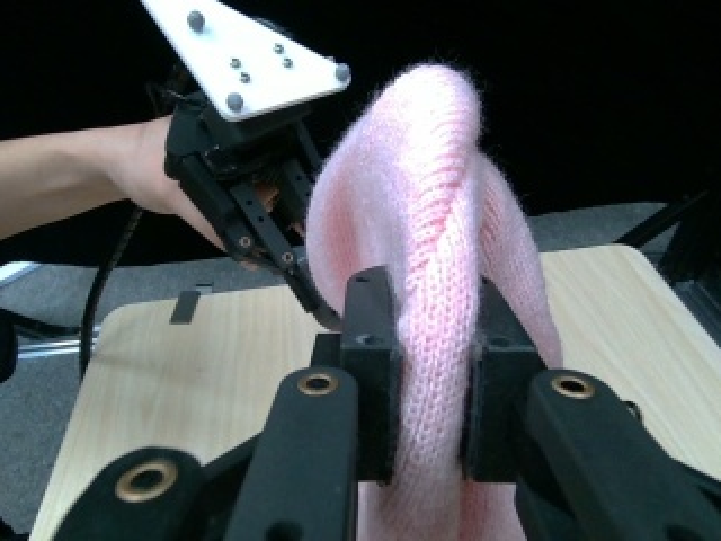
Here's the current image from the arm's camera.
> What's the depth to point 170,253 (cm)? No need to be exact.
138
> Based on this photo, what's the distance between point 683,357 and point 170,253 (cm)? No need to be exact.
126
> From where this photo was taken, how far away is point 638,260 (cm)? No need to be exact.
55
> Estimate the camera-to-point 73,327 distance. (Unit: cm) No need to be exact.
137
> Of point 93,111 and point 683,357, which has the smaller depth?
point 683,357
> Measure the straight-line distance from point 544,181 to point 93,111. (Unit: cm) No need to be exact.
106
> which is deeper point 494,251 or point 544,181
point 544,181
